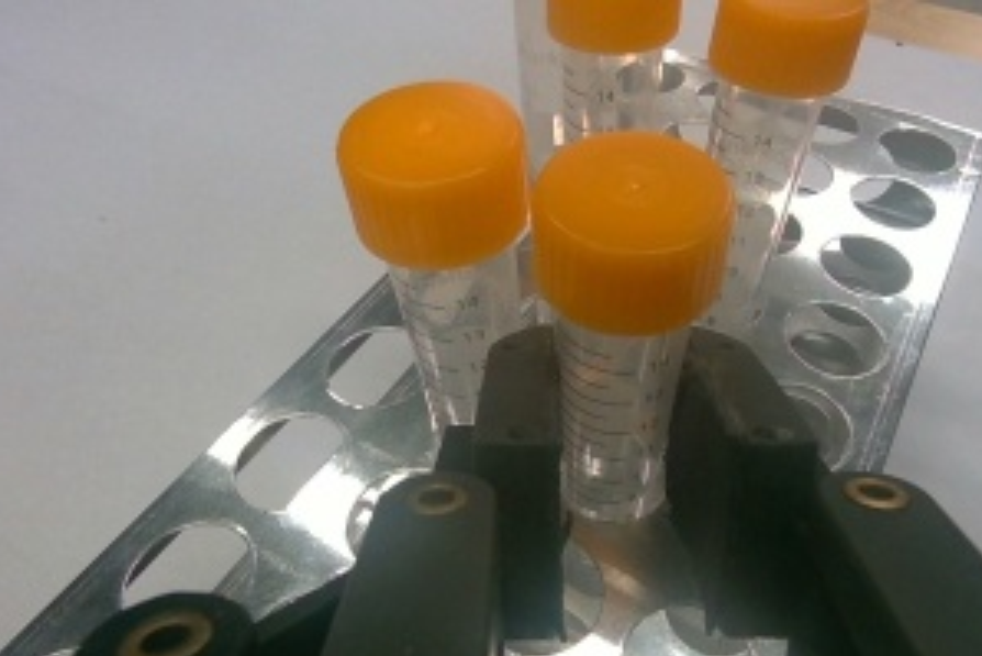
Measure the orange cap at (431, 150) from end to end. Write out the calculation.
Real span ≈ 1.8 cm
Edges: (431, 84), (431, 268)
Span in the image = 268 - 84 = 184 px
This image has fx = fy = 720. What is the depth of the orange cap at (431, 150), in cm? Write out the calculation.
Distance from the camera = focal length * real span / span in the image = 720 * 1.8 / 184 = 7.0 cm
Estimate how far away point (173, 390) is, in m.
0.218
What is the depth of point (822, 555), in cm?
7.1
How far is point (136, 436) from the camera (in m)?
0.208
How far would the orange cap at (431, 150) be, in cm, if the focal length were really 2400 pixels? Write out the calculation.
Distance from the camera = focal length * real span / span in the image = 2400 * 1.8 / 184 = 23.5 cm
